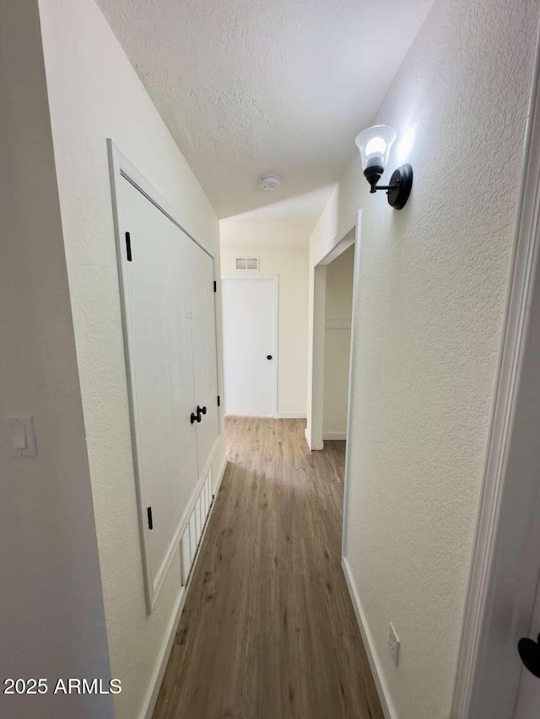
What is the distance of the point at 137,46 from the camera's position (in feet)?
3.04

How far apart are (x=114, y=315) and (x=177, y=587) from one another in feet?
4.70

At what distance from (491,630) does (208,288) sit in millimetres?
2147

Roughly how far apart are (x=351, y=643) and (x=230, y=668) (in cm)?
57

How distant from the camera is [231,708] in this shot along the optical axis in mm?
1138

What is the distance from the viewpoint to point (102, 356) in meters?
0.84

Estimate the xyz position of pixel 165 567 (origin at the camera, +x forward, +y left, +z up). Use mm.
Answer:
(1260, 458, -917)

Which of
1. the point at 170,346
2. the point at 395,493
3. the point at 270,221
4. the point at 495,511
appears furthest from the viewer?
the point at 270,221

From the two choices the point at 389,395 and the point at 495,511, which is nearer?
the point at 495,511

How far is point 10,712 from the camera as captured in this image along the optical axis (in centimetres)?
92

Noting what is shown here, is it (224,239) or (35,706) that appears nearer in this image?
(35,706)

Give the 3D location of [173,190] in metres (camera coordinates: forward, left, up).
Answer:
(1.42, 0.48, 0.84)

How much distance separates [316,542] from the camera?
1981 mm

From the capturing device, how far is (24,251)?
0.69 m

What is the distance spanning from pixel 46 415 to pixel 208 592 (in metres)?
1.47

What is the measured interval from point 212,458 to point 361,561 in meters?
1.26

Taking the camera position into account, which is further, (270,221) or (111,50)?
(270,221)

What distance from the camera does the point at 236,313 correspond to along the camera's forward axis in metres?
4.04

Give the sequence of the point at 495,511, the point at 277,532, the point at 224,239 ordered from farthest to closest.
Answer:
the point at 224,239 → the point at 277,532 → the point at 495,511

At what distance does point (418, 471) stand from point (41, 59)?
1419mm

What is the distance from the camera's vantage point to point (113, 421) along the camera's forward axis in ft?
2.92

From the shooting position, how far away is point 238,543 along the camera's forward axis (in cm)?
197

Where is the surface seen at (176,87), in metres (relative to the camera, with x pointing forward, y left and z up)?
(1.10, 0.36, 1.04)
